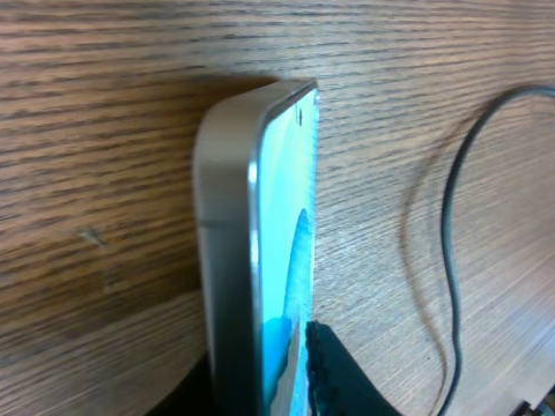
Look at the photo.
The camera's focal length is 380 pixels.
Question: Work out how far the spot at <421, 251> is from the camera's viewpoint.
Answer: ~7 inches.

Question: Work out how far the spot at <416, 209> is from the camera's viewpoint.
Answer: ~6 inches.

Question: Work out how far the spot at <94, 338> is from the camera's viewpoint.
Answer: ~4 inches.

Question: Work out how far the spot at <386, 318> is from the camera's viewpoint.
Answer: ~7 inches.

